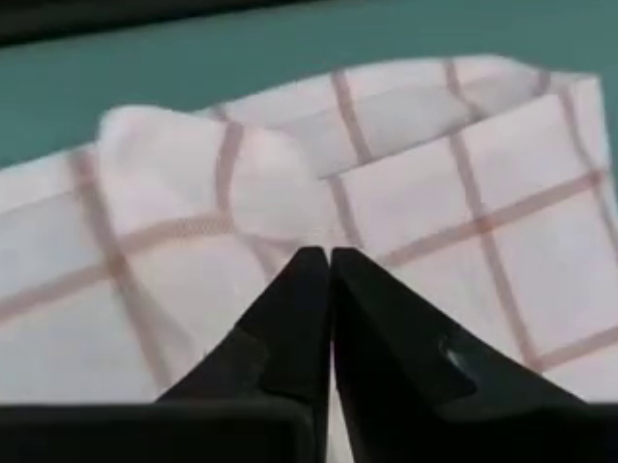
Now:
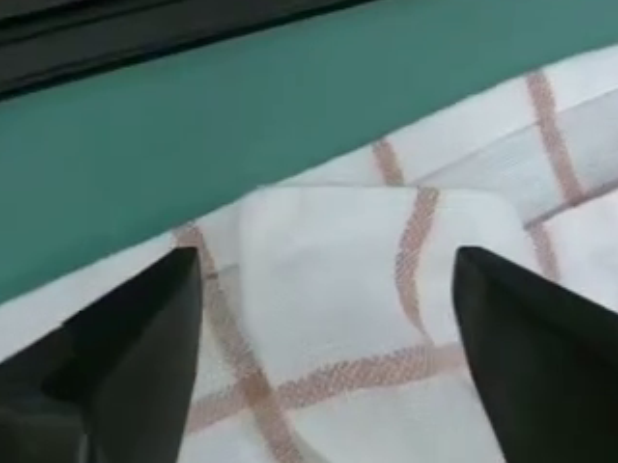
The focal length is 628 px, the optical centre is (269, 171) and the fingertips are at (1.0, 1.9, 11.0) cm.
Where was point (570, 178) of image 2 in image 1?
[361, 145]
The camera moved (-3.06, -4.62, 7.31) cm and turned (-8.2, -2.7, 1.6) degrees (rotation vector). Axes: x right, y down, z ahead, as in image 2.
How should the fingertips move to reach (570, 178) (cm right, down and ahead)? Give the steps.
Match in image 1: (361, 145)
Lens distortion: small
With the camera's turn undone = (361, 145) rotated by (8.2, 2.7, -1.6) degrees = (391, 50)
Shift in x = 391 - 570 = -179 px
Pixels from centre = 391 - 269 = 122 px
Depth = (focal length * move right - pixels from centre * move ahead) / shift = (628 * (-3.06) - 122 * 7.31) / (-179) = (-1921.68 - 891.82) / (-179) = -2813.5 / (-179) = 15.7 cm
Right of the camera = (x - centre x) * depth / focal length = (570 - 269) * 15.7 / 628 = 7.5 cm
Down from the camera = (y - centre y) * depth / focal length = (178 - 171) * 15.7 / 628 = 0.2 cm
Offset = (right, down, depth) - fingertips = (7.5, 0.2, 15.7) - (1.0, 1.9, 11.0) = (6.5, -1.7, 4.7) cm
Between the fingers? no
